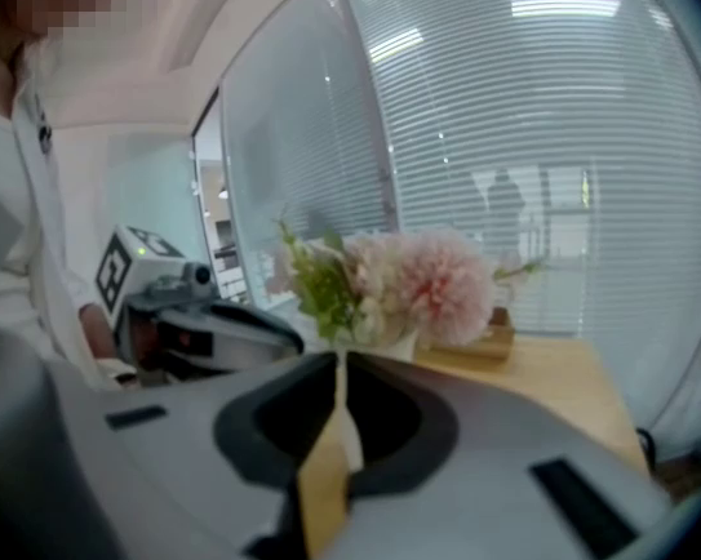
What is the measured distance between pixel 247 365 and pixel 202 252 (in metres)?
2.165

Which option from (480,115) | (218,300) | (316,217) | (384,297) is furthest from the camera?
(316,217)

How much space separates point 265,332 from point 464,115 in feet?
2.003

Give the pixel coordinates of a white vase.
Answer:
[394, 347]

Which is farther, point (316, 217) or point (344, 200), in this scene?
point (316, 217)

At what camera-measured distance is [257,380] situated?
0.070 metres

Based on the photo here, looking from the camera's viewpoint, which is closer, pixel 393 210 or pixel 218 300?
pixel 218 300

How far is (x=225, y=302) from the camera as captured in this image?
6.39 inches

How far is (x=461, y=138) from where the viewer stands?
381mm

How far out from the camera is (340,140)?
561mm

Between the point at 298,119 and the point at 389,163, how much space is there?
0.468m

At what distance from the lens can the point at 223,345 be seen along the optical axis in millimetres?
107

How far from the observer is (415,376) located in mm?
77

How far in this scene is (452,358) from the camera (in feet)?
1.370

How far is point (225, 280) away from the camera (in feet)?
7.526

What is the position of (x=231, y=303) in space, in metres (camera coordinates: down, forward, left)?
(0.024, 0.164, 0.111)

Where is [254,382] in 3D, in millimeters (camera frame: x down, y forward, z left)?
(41, 68, 37)

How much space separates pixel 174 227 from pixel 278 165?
1.541 metres
